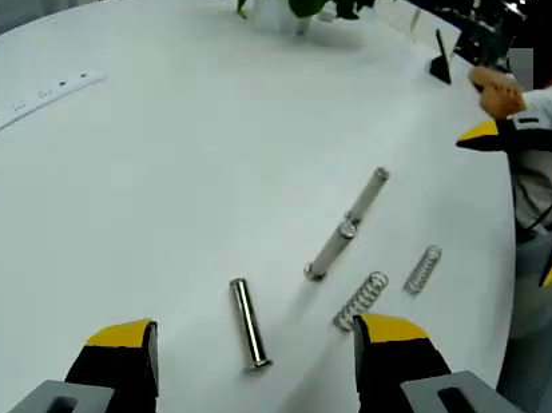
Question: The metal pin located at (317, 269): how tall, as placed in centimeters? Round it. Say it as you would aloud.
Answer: six centimetres

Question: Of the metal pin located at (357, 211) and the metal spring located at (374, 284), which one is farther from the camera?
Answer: the metal pin

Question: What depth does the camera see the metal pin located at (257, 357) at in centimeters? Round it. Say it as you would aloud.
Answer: fifteen centimetres

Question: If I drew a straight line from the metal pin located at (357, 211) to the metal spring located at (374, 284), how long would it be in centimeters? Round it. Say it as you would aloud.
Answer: six centimetres

